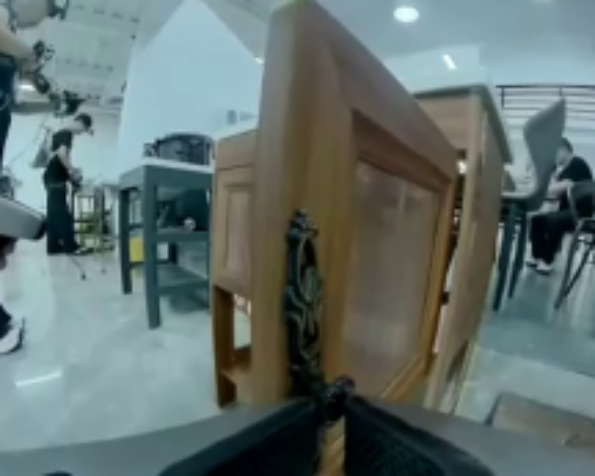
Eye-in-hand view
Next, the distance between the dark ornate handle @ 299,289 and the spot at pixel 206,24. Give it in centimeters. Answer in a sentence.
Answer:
The spot at pixel 206,24 lies at a distance from the dark ornate handle @ 299,289 of about 455.8 cm.
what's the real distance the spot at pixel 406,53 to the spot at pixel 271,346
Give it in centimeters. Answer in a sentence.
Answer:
The actual distance between the spot at pixel 406,53 and the spot at pixel 271,346 is close to 700.0 cm.
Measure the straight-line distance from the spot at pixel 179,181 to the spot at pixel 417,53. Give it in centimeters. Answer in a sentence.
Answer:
distance from the spot at pixel 179,181 to the spot at pixel 417,53 is roughly 623.8 cm
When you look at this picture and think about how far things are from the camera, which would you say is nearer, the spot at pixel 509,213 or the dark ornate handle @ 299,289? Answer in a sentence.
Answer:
Of the spot at pixel 509,213 and the dark ornate handle @ 299,289, the shallower in depth is the dark ornate handle @ 299,289.
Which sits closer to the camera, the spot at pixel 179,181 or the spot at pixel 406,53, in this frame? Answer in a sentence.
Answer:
Out of the spot at pixel 179,181 and the spot at pixel 406,53, closest to the camera is the spot at pixel 179,181.
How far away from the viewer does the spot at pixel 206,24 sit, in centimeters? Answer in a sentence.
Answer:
The range from the camera to the spot at pixel 206,24 is 327.5 cm.
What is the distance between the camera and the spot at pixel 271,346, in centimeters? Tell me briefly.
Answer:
The spot at pixel 271,346 sits 10.6 cm from the camera.
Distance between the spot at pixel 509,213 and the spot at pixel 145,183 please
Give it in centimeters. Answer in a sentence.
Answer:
From the spot at pixel 509,213 to the spot at pixel 145,183 it is 143.0 cm.
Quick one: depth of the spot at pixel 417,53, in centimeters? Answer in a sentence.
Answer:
Seen from the camera, the spot at pixel 417,53 lies at a depth of 506.0 cm.
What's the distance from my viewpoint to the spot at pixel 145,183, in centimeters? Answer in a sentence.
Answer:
The range from the camera to the spot at pixel 145,183 is 112.4 cm.
